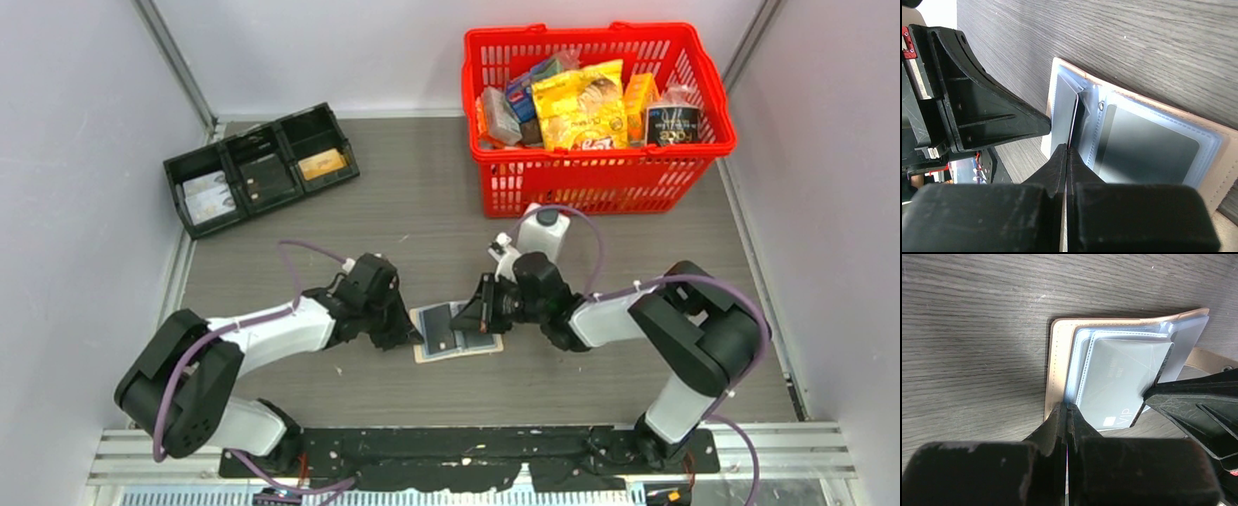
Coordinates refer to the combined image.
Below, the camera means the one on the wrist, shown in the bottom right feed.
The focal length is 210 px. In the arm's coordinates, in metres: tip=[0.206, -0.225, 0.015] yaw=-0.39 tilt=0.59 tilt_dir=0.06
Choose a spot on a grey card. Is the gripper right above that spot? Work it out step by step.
Grey card: at (1122, 385)
Spot straight below the gripper: (1062, 402)
Gap right in the picture ≈ 0.042 m
Gap up in the picture ≈ 0.009 m
Picture right, in the arm's axes = (cos(yaw), sin(yaw)) = (cos(-0.39), sin(-0.39)) = (0.925, -0.380)
Picture up, in the arm's axes = (-sin(yaw), cos(yaw)) = (0.380, 0.925)
Move = gap right × picture right + gap up × picture up = 0.042 × (0.925, -0.380) + 0.009 × (0.380, 0.925) = (0.042, -0.008) m
Goal = tip + move = (0.206, -0.225) + (0.042, -0.008) = (0.248, -0.233) m
Length of the move = √(0.042² + (-0.008)²) = 0.043 m
Lined up (within 0.02 m)? 0.043 ≥ 0.02, so no
